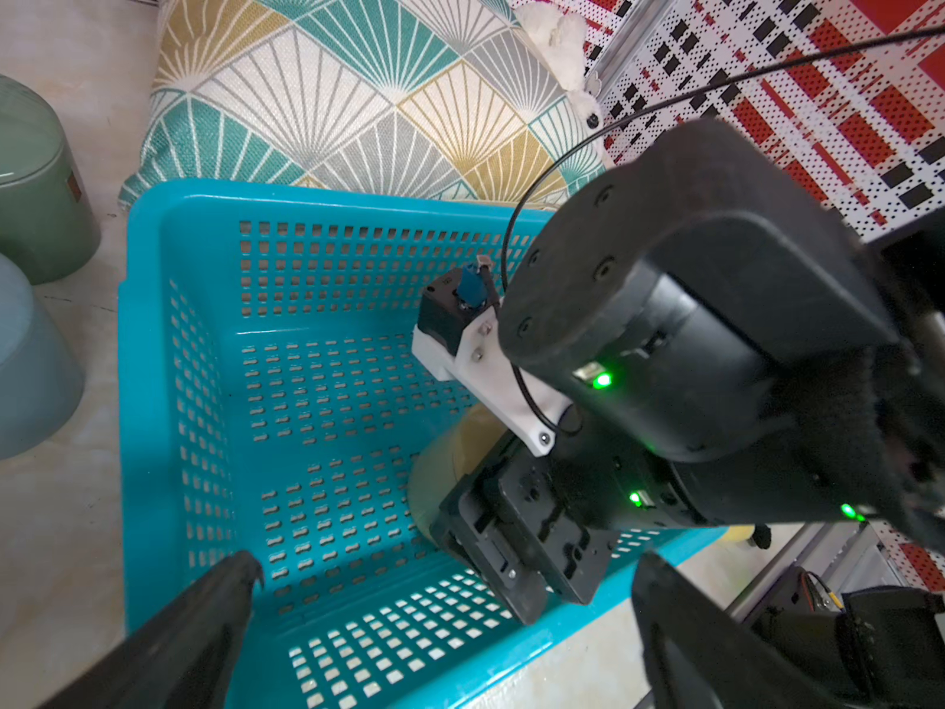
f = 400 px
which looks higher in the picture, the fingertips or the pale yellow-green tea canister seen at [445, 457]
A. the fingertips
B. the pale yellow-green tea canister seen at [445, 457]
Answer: B
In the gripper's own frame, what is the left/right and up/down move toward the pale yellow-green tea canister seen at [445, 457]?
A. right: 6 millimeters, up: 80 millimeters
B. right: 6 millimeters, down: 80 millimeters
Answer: B
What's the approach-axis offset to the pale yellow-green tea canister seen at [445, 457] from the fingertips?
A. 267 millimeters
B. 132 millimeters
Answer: B
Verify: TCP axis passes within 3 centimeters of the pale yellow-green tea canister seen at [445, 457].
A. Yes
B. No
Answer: B
